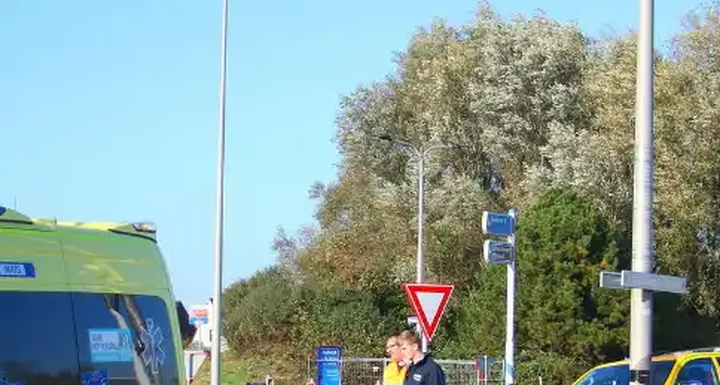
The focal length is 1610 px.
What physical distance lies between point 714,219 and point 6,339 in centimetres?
4422

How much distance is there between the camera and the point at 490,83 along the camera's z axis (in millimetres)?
59032

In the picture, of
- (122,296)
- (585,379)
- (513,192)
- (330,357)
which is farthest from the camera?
(513,192)

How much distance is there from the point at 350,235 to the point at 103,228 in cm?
4874

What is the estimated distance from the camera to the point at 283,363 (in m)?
62.2

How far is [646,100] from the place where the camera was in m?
15.7

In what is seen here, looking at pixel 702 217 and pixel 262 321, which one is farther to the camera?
pixel 262 321

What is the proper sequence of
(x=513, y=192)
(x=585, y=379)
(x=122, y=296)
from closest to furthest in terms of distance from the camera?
(x=122, y=296), (x=585, y=379), (x=513, y=192)

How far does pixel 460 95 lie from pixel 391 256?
649cm

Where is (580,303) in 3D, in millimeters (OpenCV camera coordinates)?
(7052, 3558, 51195)

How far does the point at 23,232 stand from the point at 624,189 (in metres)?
44.4

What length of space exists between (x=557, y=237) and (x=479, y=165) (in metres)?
9.15

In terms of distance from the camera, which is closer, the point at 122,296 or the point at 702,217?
the point at 122,296

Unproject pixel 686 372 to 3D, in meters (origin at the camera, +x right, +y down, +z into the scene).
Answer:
(4.07, 2.24, 19.93)

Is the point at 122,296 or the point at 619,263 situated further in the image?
the point at 619,263

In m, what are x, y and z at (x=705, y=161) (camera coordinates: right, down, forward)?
(11.24, -1.01, 52.37)

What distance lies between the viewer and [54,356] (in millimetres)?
11218

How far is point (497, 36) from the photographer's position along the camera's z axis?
59269 millimetres

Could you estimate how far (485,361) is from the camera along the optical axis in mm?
44262

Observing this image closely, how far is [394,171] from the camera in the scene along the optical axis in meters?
62.2

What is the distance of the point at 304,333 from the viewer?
60426mm

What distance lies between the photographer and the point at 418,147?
2388 inches

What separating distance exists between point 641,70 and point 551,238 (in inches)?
1416
